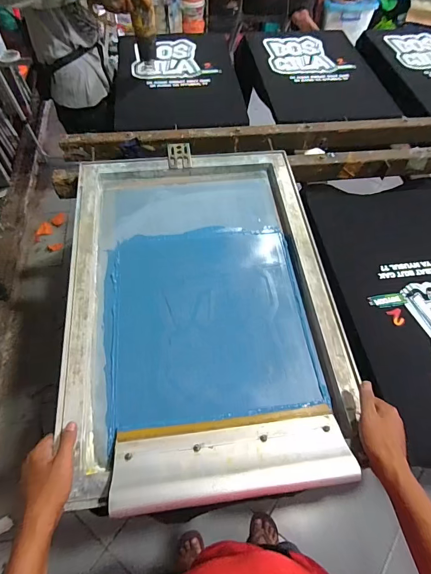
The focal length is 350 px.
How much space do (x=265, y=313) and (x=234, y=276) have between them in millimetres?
94

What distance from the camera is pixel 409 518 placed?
42.7 centimetres

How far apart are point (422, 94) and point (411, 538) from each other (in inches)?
55.35

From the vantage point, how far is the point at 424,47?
134.2 centimetres

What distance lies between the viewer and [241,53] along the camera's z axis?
1.325m

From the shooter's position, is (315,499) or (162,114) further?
(315,499)

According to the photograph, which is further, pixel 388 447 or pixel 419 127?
pixel 419 127

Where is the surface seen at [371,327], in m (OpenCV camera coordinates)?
(0.309, 0.081, 0.687)

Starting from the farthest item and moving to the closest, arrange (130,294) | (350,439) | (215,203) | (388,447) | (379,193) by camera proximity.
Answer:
1. (379,193)
2. (215,203)
3. (130,294)
4. (350,439)
5. (388,447)

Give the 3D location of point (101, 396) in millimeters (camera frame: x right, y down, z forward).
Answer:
(-185, 177, 560)

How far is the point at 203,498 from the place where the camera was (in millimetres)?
457

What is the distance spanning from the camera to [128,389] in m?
0.573

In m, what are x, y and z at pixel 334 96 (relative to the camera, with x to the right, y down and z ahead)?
(0.404, -0.645, 1.175)

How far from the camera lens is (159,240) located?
0.718 metres

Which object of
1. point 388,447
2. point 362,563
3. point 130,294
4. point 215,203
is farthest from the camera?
point 362,563

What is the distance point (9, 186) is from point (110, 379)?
1.925 meters

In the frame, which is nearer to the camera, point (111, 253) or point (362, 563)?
point (111, 253)

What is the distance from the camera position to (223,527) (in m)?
1.227

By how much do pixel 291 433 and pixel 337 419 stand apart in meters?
0.089

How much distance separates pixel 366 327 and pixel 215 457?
0.394m

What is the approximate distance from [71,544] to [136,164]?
125.6cm

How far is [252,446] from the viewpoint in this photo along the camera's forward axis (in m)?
0.496

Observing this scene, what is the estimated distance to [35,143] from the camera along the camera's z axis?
2208 millimetres
